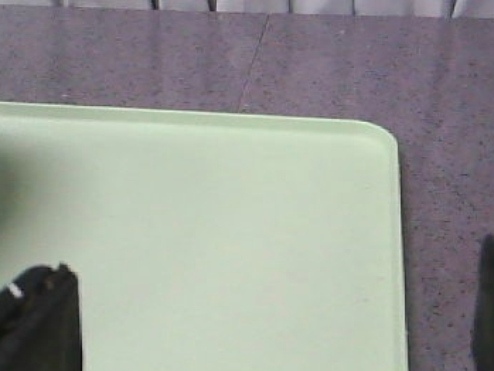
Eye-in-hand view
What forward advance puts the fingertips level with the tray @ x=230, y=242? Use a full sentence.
Projected onto the approach axis, the distance from the fingertips to the tray @ x=230, y=242 comes to 27.9 cm.
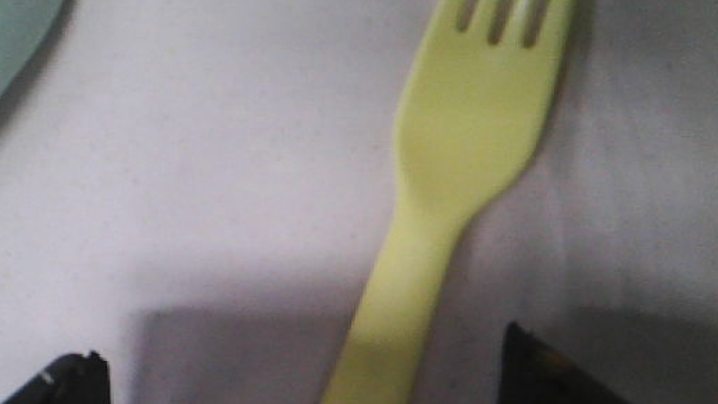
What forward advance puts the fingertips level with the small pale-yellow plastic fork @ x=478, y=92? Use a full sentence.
Projected onto the approach axis, the distance from the fingertips to the small pale-yellow plastic fork @ x=478, y=92 comes to 2.6 cm.
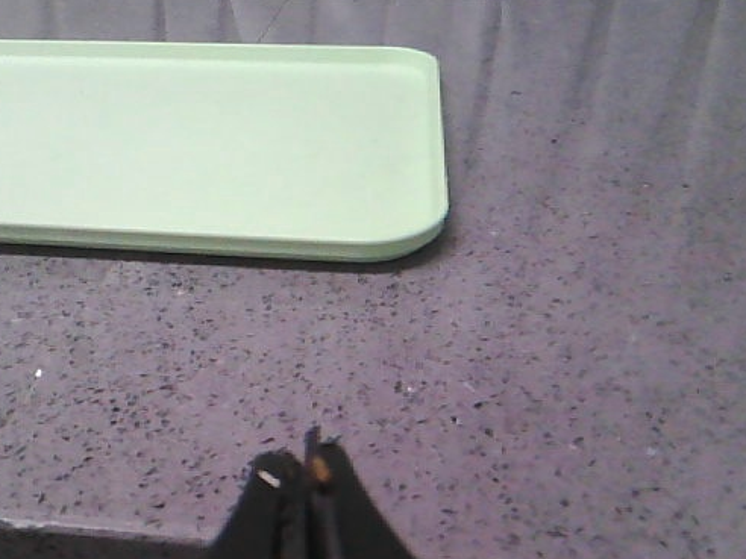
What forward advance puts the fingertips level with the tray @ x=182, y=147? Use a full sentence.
Projected onto the approach axis, the distance from the fingertips to the tray @ x=182, y=147 comes to 28.5 cm.
